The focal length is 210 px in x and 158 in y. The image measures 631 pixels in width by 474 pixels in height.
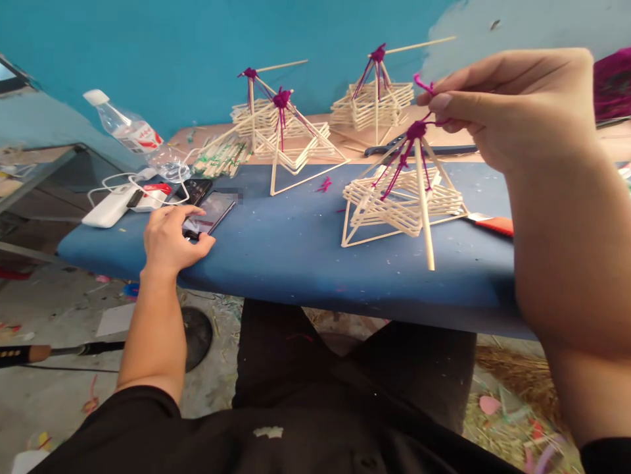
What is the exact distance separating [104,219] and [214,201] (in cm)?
27.1

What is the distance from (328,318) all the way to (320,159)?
950 millimetres

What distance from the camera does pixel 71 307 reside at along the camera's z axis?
4.266 ft

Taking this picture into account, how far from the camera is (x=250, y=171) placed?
1.559ft

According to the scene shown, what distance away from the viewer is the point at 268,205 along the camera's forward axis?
40.4cm

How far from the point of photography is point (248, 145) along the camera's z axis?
0.54 m

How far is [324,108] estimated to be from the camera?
0.59 metres

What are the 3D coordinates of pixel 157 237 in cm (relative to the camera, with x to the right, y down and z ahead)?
(-23.8, 0.1, 28.8)

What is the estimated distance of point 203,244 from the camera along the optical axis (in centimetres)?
31.7

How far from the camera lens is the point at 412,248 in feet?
1.03

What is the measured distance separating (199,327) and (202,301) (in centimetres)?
17.3

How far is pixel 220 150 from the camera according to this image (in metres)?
0.51

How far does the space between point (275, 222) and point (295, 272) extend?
12.6 cm

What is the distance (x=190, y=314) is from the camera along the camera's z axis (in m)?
1.08

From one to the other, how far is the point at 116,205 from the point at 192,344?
998 millimetres

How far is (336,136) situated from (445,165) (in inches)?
10.38

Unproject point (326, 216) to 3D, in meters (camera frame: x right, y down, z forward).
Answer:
(0.016, -0.046, 0.370)

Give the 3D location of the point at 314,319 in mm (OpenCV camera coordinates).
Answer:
(-10, 537, 1045)
